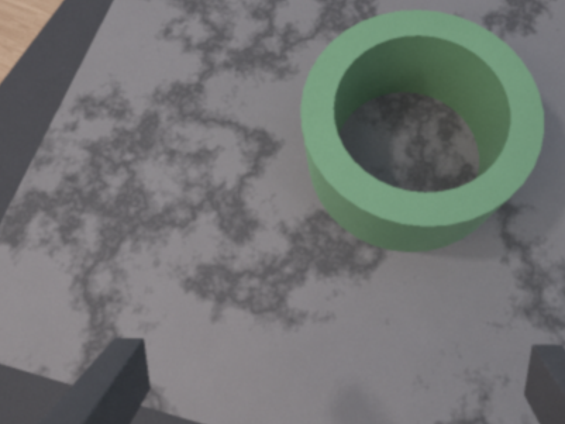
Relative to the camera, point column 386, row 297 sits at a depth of 8.7 in.
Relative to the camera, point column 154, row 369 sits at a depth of 8.8 in.
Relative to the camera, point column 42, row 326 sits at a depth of 9.3 in.
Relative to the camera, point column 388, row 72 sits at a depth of 9.1 in.
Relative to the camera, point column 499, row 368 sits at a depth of 8.0 in.
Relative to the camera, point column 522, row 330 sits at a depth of 8.2 in.
